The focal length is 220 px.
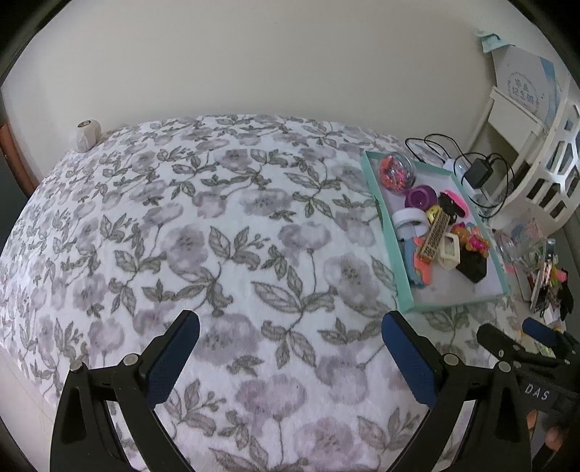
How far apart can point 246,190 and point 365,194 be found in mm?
191

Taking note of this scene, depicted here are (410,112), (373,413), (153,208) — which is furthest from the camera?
(410,112)

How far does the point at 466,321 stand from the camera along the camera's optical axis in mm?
233

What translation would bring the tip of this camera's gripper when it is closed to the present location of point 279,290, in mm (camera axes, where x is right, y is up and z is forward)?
(-11, -11, 118)

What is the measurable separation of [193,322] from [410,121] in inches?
26.12

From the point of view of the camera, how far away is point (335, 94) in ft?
1.474

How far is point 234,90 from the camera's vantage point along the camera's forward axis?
45.1cm

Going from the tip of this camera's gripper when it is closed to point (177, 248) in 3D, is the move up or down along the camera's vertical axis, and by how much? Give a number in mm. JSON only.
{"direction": "up", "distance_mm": 36}

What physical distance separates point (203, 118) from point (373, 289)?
545 mm

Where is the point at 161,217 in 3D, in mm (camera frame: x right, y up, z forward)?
(-190, 47, 292)

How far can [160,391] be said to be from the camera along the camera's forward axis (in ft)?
0.198

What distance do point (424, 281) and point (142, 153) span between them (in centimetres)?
57.6

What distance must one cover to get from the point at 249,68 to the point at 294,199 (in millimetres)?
385

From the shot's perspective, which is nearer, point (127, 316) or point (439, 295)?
point (127, 316)

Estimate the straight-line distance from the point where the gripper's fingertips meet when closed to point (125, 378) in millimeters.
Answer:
98

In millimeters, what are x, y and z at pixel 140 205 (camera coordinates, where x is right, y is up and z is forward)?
(-245, 72, 304)

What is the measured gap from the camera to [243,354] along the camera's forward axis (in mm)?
207

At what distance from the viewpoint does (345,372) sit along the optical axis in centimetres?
20.2

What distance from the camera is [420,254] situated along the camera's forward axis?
246 mm

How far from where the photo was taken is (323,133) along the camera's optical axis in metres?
0.444

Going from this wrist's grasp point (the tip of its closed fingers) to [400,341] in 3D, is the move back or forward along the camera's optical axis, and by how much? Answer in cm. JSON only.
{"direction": "back", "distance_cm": 4.4}

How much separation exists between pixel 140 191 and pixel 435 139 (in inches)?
29.77

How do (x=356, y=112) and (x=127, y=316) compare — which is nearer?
(x=127, y=316)

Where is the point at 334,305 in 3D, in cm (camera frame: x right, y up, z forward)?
(5.1, -6.3, 24.3)

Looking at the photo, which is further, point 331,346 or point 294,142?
point 294,142

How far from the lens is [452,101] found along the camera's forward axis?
38.3 centimetres

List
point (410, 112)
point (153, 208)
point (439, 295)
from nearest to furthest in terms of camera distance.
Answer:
point (439, 295), point (153, 208), point (410, 112)
